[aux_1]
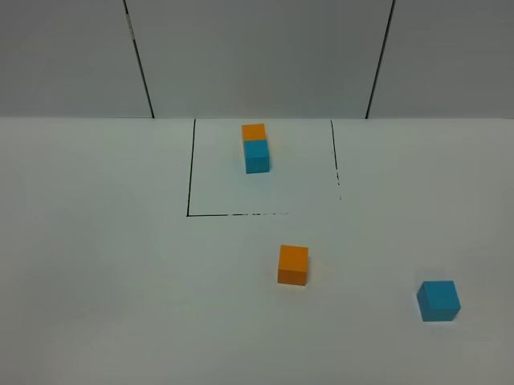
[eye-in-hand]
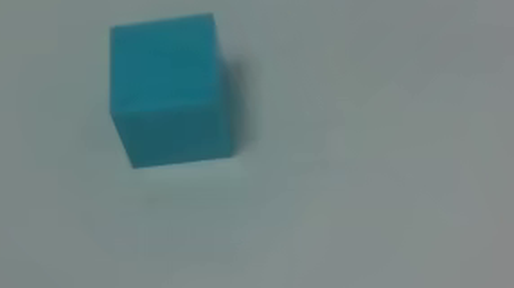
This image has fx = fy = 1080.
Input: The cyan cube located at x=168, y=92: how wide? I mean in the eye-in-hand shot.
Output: roughly 4.3 centimeters
